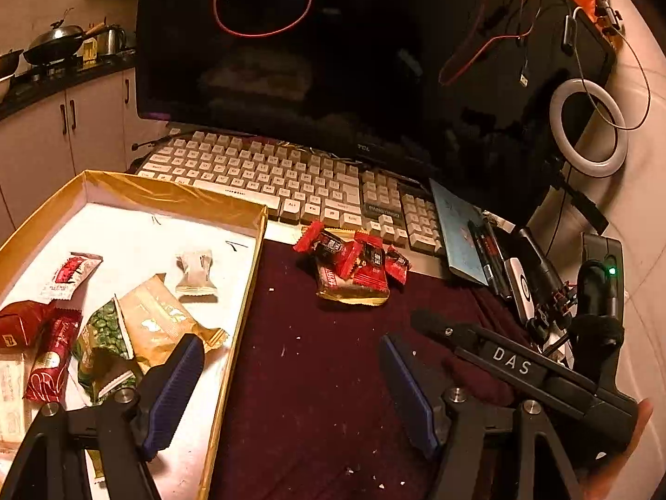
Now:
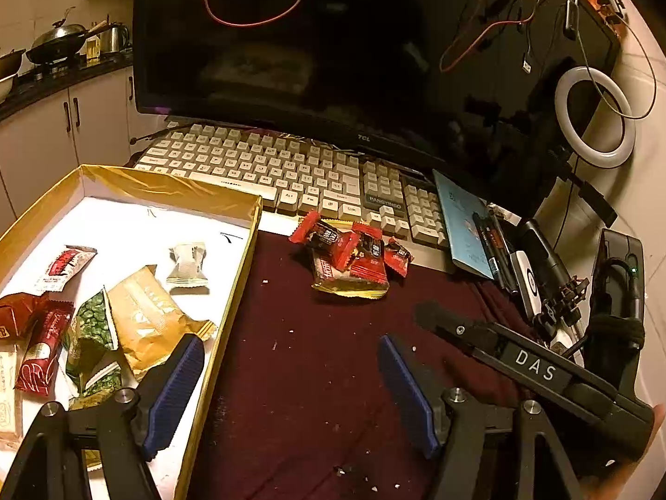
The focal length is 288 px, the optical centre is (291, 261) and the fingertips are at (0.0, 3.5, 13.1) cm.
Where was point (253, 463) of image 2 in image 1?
[266, 465]
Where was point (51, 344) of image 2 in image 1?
[60, 352]
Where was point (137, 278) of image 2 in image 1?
[147, 286]
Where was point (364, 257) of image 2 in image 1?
[366, 266]
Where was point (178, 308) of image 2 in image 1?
[190, 317]
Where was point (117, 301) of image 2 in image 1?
[129, 309]
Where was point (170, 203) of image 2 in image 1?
[175, 210]
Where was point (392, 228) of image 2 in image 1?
[391, 236]
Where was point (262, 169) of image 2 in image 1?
[265, 178]
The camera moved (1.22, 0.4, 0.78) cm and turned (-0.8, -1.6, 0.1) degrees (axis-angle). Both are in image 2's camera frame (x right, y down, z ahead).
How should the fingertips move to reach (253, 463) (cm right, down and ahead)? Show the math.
Same point in image 1: (266, 465)
Lens distortion: too large to triangulate
Depth by eye ≈ 14.6 cm
Right of the camera ≈ -2.3 cm
Down from the camera ≈ 12.6 cm
From the fingertips = (right, down, depth) - fingertips = (-2.3, 12.6, 14.6) - (0.0, 3.5, 13.1) = (-2.3, 9.1, 1.5) cm
Between the fingers? no
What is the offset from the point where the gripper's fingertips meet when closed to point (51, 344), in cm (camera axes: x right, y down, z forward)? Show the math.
Same point in image 1: (60, 352)
Lens distortion: too large to triangulate
Depth by eye ≈ 15.0 cm
Right of the camera ≈ -17.7 cm
Down from the camera ≈ 6.1 cm
From the fingertips = (right, down, depth) - fingertips = (-17.7, 6.1, 15.0) - (0.0, 3.5, 13.1) = (-17.7, 2.6, 1.9) cm
Between the fingers? no
